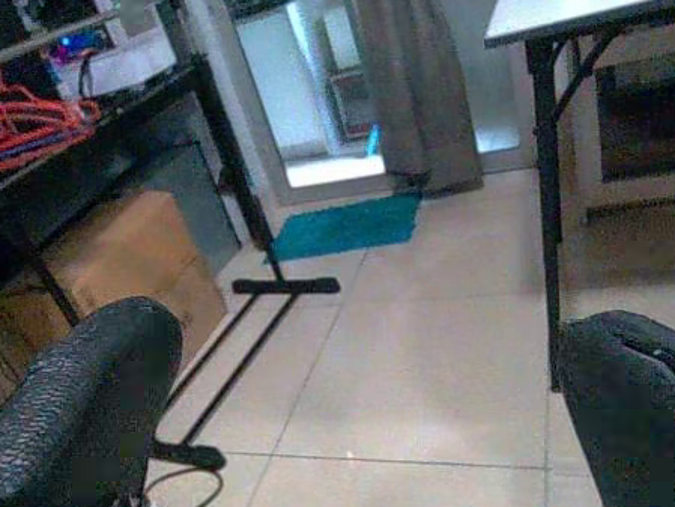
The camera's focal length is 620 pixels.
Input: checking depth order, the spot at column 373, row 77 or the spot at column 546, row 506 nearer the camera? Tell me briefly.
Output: The spot at column 546, row 506 is closer.
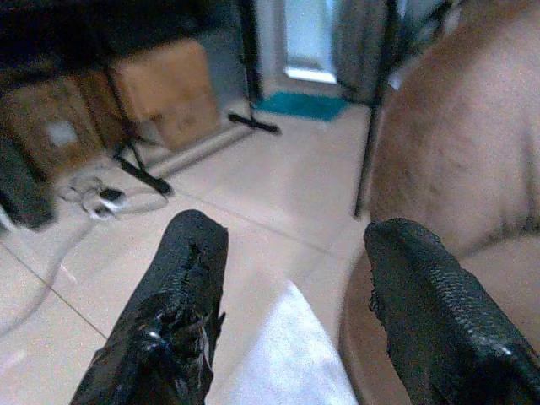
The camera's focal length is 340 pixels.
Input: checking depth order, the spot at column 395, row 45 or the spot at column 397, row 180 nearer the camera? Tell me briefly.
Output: The spot at column 397, row 180 is closer.
